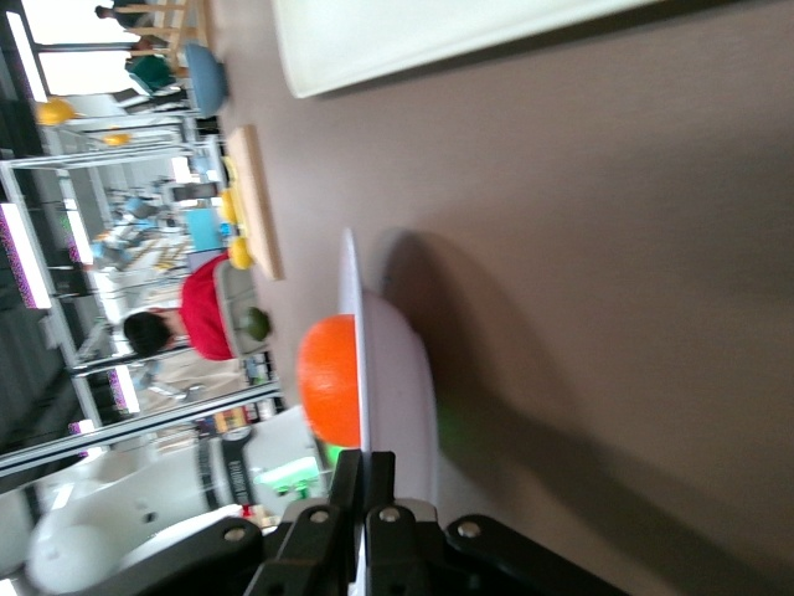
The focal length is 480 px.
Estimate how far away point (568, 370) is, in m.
0.154
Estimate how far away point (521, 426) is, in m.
0.187
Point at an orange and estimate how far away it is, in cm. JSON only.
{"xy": [326, 353], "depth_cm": 22.9}
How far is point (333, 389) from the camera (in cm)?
22.0
